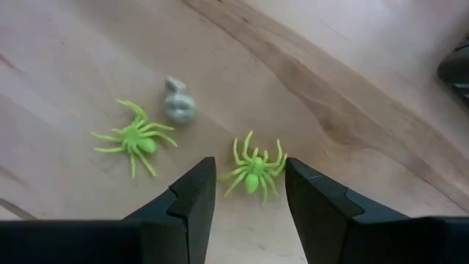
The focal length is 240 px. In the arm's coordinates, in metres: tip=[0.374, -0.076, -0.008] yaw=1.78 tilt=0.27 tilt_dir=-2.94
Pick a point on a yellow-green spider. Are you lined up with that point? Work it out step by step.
Yellow-green spider: pixel (255, 166)
Going straight down, the gripper lands at: (255, 170)
Error right in the image ≈ -0.001 m
Error up in the image ≈ 0.002 m
Image right, in the arm's axes = (cos(yaw), sin(yaw)) = (cos(1.78), sin(1.78)) = (-0.208, 0.978)
Image up, in the arm's axes = (-sin(yaw), cos(yaw)) = (-0.978, -0.208)
Move = error right × image right + error up × image up = -0.001 × (-0.208, 0.978) + 0.002 × (-0.978, -0.208) = (-0.002, -0.001) m
New position = tip + move = (0.374, -0.076) + (-0.002, -0.001) = (0.372, -0.077) m
Length of the move = √((-0.002)² + (-0.001)²) = 0.002 m
Lined up (within 0.02 m)? 0.002 < 0.02, so yes
